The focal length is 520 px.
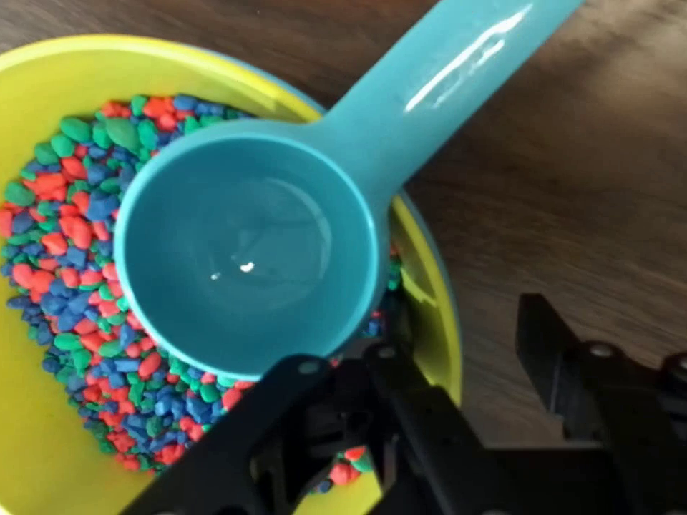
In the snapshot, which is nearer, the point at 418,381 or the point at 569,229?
the point at 418,381

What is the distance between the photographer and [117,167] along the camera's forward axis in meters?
0.167

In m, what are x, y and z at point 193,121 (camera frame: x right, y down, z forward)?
(-0.043, -0.039, 0.153)

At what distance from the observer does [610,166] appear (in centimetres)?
17.7

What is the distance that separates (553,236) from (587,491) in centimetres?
12.1

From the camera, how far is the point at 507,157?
0.183 metres

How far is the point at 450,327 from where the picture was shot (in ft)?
0.449

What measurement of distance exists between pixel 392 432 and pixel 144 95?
0.384 feet

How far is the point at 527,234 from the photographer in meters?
0.190

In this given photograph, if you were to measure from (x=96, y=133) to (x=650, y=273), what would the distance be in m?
0.191

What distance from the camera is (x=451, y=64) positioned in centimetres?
12.7

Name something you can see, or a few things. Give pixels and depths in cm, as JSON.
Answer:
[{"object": "teal scoop", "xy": [247, 244], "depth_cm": 16.2}]

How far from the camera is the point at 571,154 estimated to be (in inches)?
7.03

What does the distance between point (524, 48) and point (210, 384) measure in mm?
143

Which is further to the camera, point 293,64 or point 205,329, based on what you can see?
point 293,64

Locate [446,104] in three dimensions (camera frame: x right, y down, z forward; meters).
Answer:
(0.026, -0.038, 0.130)

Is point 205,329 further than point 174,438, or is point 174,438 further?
point 174,438

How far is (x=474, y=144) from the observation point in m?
0.185
